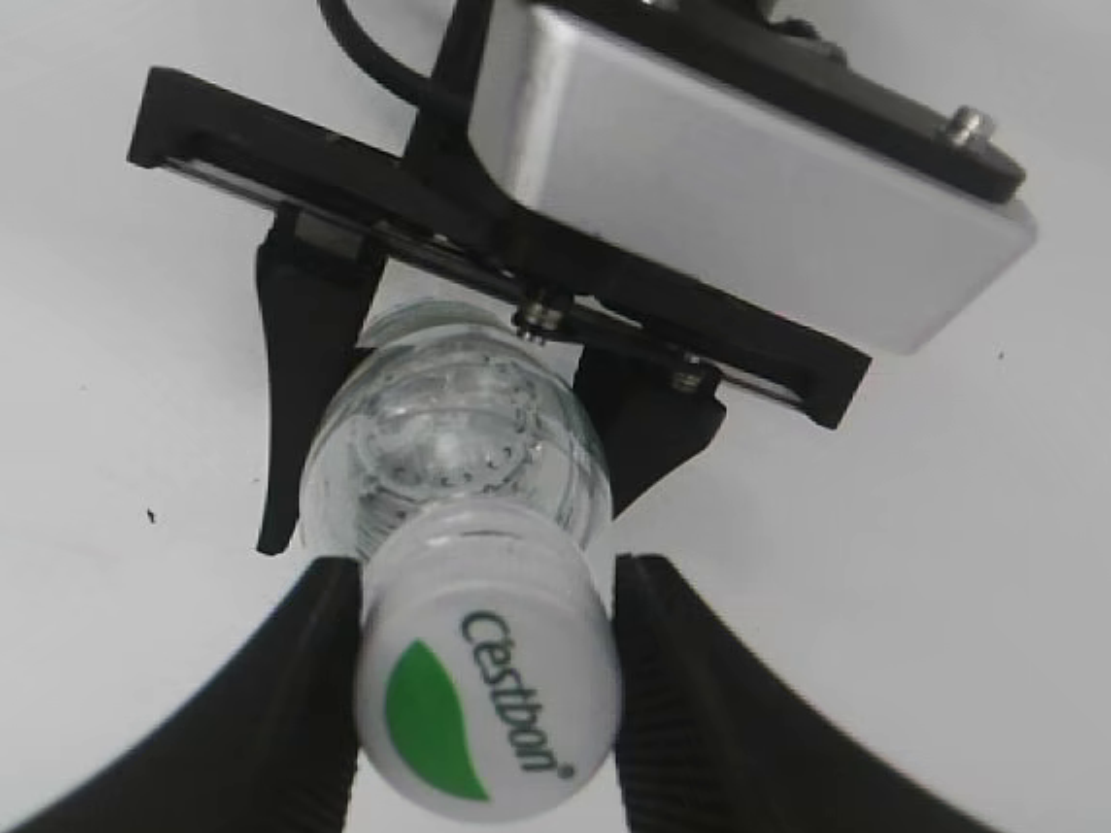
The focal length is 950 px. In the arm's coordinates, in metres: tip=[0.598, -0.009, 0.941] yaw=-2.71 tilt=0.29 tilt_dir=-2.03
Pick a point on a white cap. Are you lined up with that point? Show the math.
White cap: at (486, 688)
Spot straight below the gripper: (490, 630)
Error right in the image ≈ -0.004 m
Error up in the image ≈ 0.001 m
Image right, in the arm's axes = (cos(yaw), sin(yaw)) = (cos(-2.71), sin(-2.71)) = (-0.908, -0.418)
Image up, in the arm's axes = (-sin(yaw), cos(yaw)) = (0.418, -0.908)
Move = error right × image right + error up × image up = -0.004 × (-0.908, -0.418) + 0.001 × (0.418, -0.908) = (0.004, 0.001) m
Goal = tip + move = (0.598, -0.009) + (0.004, 0.001) = (0.602, -0.008) m
Length of the move = √(0.004² + 0.001²) = 0.004 m
Lined up (within 0.02 m)? 0.004 < 0.02, so yes
